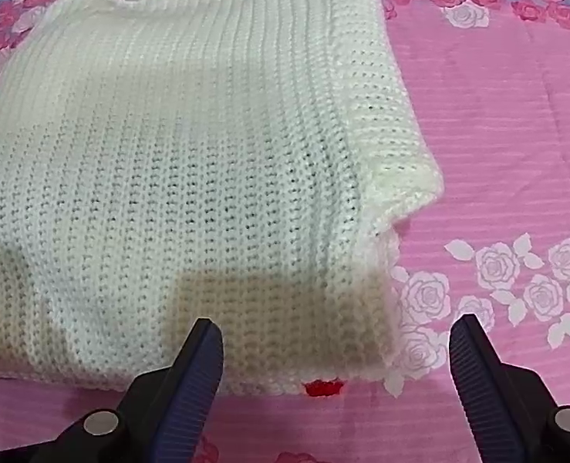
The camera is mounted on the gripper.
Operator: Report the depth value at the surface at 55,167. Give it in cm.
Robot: The surface at 55,167 sits about 18.5 centimetres away.
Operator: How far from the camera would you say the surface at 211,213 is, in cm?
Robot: The camera is 16.8 centimetres from the surface at 211,213.
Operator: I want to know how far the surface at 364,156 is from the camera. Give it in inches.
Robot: About 6.3 inches from the camera.
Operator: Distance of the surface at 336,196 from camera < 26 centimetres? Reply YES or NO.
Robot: YES
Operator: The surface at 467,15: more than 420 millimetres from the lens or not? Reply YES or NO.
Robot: NO
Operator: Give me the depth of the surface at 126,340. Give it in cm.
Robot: Depth: 16.1 centimetres.
